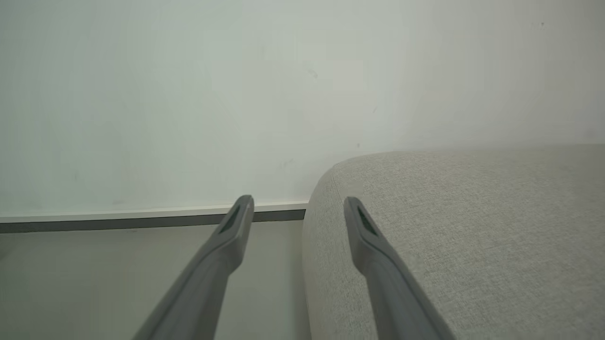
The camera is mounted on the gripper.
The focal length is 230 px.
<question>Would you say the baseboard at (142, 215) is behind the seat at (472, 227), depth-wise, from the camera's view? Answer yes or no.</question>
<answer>yes</answer>
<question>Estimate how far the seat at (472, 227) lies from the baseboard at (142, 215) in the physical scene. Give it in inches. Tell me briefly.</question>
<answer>~30.3 inches</answer>
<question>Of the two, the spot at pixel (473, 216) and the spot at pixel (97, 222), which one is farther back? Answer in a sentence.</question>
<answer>The spot at pixel (97, 222) is more distant.</answer>
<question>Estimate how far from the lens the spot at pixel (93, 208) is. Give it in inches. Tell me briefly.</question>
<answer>Depth: 25.4 inches.</answer>
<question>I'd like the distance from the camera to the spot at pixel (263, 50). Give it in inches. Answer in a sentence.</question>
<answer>It's 18.7 inches away.</answer>
